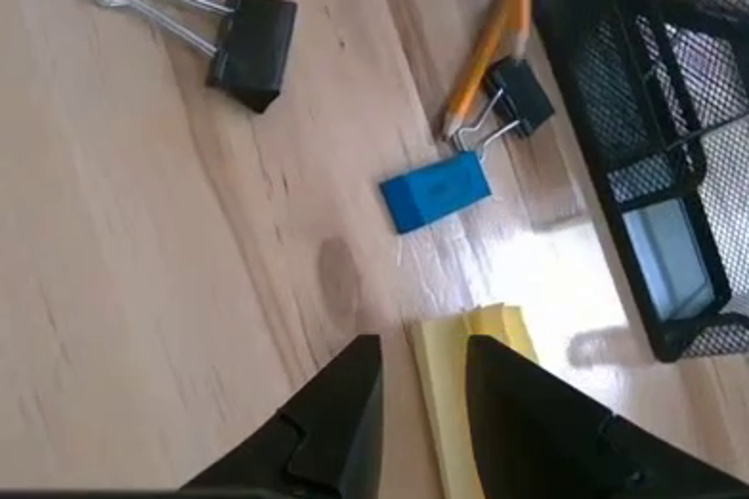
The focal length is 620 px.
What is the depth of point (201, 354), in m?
0.16
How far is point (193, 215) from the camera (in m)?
0.17
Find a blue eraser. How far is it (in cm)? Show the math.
Location: (434, 192)
Edges: (426, 165), (446, 217)
Span in pixels = sqrt((446 - 426)**2 + (217 - 165)**2) = 56 px
True span ~ 2.0 cm
Distance from the camera = focal length * true span / span in pixels = 620 * 2.0 / 56 = 22.1 cm
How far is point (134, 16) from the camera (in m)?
0.17
